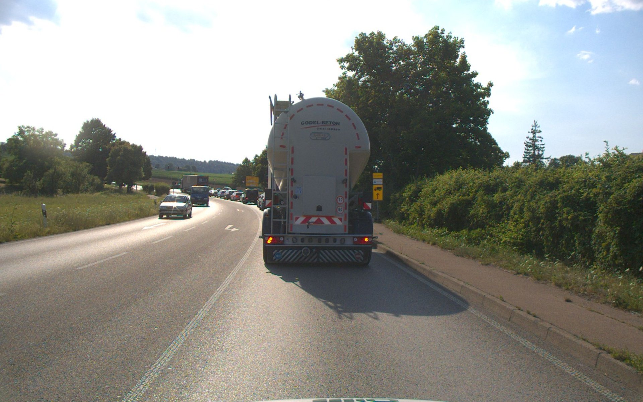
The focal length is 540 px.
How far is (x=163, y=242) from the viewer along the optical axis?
693 inches

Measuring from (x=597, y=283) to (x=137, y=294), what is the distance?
7.17 m

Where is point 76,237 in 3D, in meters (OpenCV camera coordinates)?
(-8.64, 1.32, 18.70)

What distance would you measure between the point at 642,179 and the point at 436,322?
198 inches

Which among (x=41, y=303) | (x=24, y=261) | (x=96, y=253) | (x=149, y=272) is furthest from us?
(x=96, y=253)

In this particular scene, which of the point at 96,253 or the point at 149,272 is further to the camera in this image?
the point at 96,253

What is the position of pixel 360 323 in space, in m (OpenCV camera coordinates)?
(0.42, 1.50, 6.78)

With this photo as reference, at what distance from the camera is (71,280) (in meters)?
9.50

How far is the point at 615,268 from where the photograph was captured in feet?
31.3

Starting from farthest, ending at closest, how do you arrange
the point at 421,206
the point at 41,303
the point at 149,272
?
1. the point at 421,206
2. the point at 149,272
3. the point at 41,303

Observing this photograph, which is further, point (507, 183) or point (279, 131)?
point (507, 183)

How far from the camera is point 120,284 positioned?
30.3 ft

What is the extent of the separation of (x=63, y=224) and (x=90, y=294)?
15225 mm

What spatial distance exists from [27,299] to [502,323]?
21.8 feet

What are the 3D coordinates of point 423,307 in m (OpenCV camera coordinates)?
(1.40, 1.51, 7.83)

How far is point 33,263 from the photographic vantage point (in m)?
11.8

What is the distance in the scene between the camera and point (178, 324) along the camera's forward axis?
6503 mm

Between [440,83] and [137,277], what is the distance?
90.0ft

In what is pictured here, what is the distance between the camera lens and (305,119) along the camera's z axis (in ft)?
40.5

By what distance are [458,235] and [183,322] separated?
38.7 ft

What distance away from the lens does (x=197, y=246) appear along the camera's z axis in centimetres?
1674

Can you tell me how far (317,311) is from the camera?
24.3 ft

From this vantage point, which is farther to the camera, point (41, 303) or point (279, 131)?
point (279, 131)
